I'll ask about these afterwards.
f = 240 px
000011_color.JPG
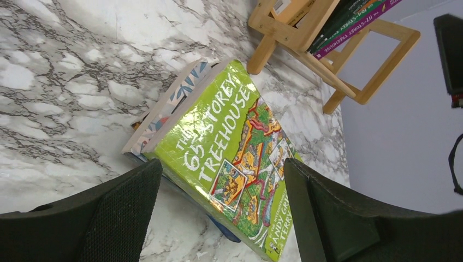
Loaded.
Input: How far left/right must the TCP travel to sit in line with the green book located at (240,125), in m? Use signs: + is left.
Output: -0.015
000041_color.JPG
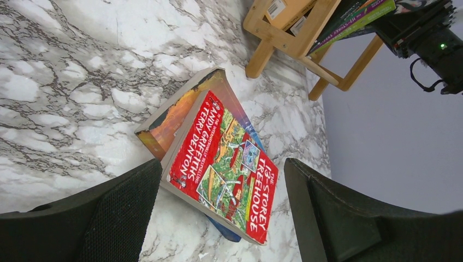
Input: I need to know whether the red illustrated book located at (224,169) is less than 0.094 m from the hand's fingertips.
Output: nope
